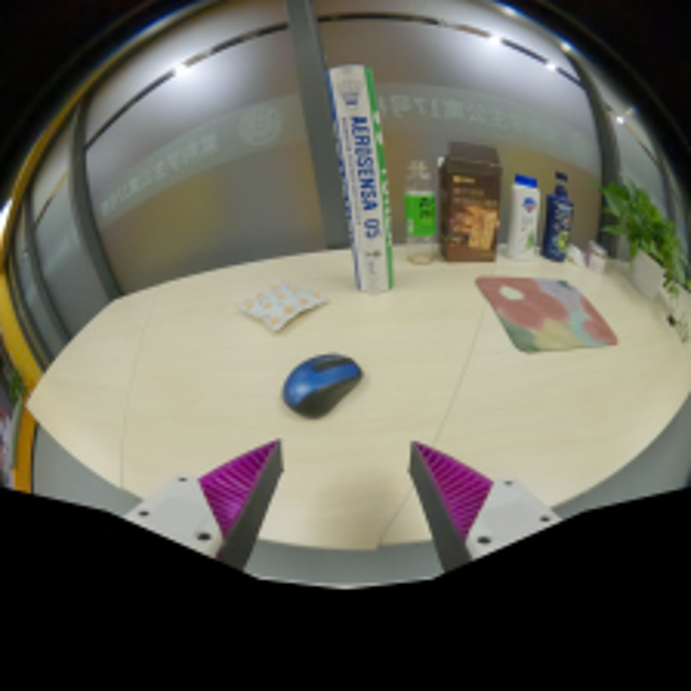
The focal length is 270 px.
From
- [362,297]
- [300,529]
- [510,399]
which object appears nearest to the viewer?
[300,529]

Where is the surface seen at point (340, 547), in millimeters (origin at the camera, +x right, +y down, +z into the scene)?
(-4, 165, 173)

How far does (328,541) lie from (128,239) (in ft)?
3.571

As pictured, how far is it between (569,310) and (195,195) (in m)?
0.958

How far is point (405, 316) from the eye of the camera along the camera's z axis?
393 mm

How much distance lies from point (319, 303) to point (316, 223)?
374mm

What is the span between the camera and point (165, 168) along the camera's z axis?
0.531 metres

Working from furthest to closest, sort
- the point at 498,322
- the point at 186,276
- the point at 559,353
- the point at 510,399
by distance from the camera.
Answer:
1. the point at 186,276
2. the point at 498,322
3. the point at 559,353
4. the point at 510,399

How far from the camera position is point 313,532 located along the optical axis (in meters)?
0.186

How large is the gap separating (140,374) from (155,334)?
122mm

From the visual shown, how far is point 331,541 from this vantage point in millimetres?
178

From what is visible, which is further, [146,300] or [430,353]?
[146,300]

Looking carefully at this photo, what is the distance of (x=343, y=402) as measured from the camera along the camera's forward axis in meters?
0.289

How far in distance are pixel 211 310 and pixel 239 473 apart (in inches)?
18.15

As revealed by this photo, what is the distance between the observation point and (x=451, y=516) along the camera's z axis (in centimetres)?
8.1

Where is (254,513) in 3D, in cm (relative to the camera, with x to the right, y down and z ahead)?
(-4.0, 7.3, 9.5)

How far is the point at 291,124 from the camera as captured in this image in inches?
19.54

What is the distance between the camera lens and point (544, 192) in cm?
53.4

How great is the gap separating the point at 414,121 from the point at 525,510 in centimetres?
74.3

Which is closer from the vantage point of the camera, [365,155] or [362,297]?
[365,155]

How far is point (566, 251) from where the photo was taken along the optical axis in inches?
18.36

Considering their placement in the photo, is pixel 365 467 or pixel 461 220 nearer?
pixel 365 467

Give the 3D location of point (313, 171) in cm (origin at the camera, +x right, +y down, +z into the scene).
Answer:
(-8.5, -44.7, 58.8)
